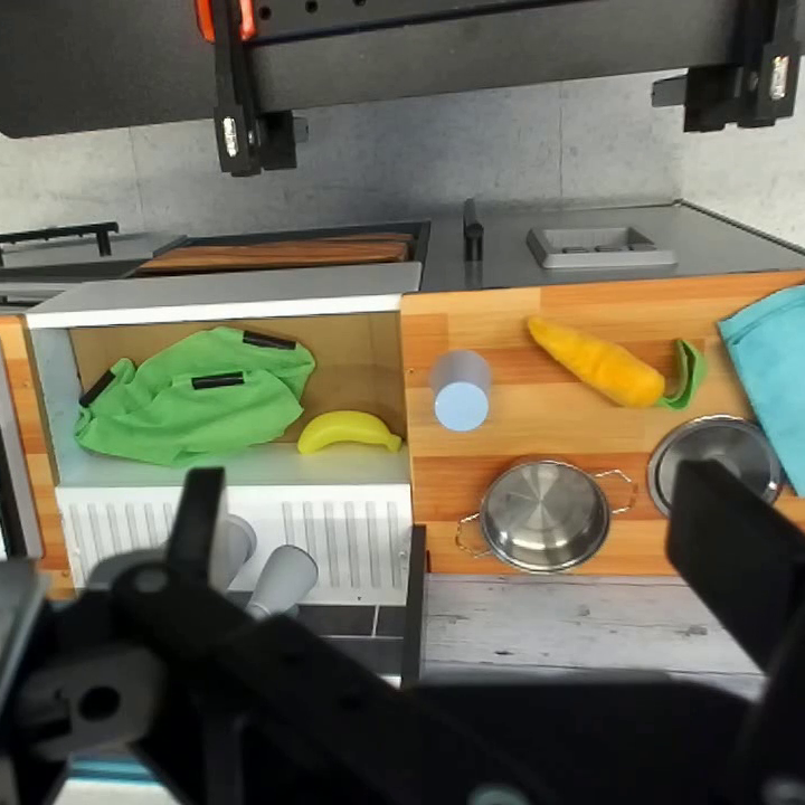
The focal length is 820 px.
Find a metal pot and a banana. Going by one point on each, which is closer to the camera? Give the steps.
Metal pot: pixel (543, 513), depth ≈ 67.9 cm
Banana: pixel (348, 429), depth ≈ 78.0 cm
Compare the depths: 67.9 < 78.0
Answer: metal pot
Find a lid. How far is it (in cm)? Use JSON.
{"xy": [699, 443], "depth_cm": 63.6}
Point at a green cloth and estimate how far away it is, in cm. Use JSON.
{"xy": [202, 397], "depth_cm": 78.2}
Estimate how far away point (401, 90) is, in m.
0.479
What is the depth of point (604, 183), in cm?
111.6
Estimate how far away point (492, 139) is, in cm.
112.6
